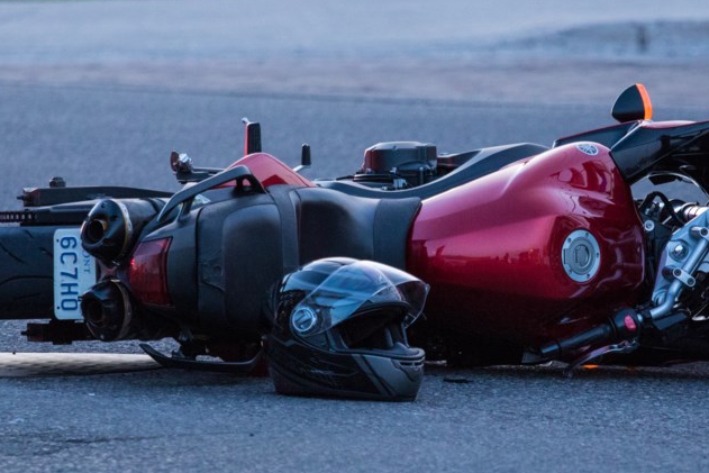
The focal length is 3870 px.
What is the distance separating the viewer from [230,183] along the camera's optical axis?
994 centimetres

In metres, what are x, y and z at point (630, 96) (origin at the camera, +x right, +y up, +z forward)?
(0.76, 0.38, 10.59)

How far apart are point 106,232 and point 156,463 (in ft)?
4.85

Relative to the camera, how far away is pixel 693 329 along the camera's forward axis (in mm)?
9914

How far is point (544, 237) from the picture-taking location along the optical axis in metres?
9.83

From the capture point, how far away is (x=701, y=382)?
34.2ft

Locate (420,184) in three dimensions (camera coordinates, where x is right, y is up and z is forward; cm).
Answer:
(19, 15, 1091)

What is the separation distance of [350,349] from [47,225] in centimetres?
107

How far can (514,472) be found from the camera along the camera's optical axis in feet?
26.9

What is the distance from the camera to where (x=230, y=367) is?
9.95 metres

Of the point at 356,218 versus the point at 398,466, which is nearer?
the point at 398,466

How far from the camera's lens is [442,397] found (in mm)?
9692

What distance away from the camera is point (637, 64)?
27804 mm

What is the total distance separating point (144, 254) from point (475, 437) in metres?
1.17

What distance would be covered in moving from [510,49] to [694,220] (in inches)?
760

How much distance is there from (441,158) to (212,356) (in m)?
1.25

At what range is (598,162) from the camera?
10129mm

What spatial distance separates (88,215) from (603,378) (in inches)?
59.9

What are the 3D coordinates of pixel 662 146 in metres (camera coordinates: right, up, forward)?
(0.82, 0.24, 10.25)

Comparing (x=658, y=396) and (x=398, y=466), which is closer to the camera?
(x=398, y=466)
